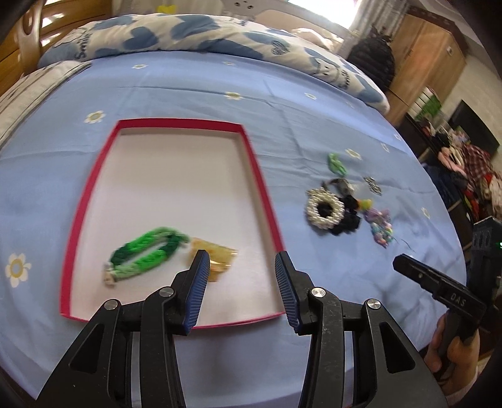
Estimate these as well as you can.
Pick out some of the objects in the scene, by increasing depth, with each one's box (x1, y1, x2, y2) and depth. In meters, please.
1. green braided bracelet: [104, 227, 190, 286], 0.141 m
2. yellow plastic packet: [188, 238, 237, 282], 0.171 m
3. silver brooch: [306, 188, 344, 229], 0.256 m
4. black scrunchie: [323, 178, 361, 236], 0.260 m
5. colorful bead bracelet: [364, 208, 394, 248], 0.287 m
6. green hair tie: [328, 153, 347, 177], 0.345 m
7. silver brooch: [363, 177, 382, 196], 0.373 m

